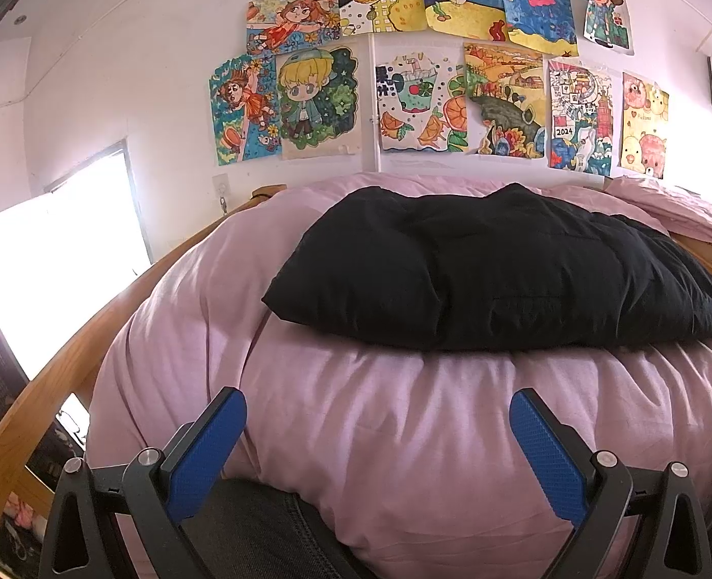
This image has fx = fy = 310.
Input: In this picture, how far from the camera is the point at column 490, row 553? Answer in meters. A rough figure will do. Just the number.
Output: 0.13
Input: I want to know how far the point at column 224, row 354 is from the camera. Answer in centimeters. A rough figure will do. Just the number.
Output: 24
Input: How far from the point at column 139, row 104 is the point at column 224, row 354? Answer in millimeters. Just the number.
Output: 1170
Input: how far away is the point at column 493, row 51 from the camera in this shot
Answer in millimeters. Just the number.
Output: 642
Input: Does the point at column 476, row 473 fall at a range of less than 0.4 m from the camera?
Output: Yes.
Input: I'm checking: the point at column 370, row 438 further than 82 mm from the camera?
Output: Yes.
